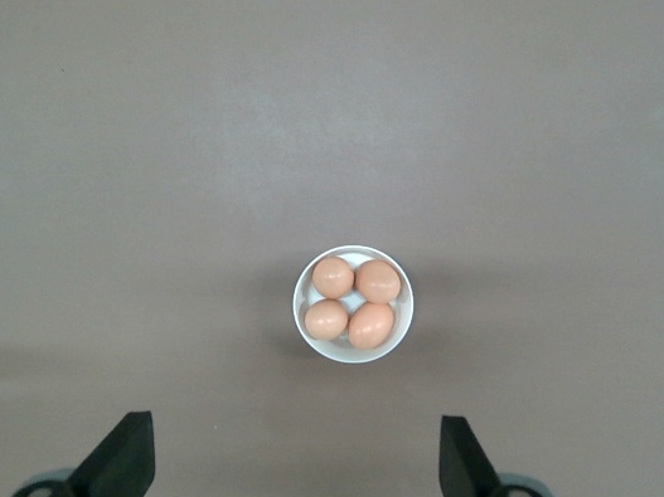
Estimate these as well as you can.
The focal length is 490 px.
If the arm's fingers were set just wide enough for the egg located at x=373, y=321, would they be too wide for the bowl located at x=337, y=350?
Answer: no
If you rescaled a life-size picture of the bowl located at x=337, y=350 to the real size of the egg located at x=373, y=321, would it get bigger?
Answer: no
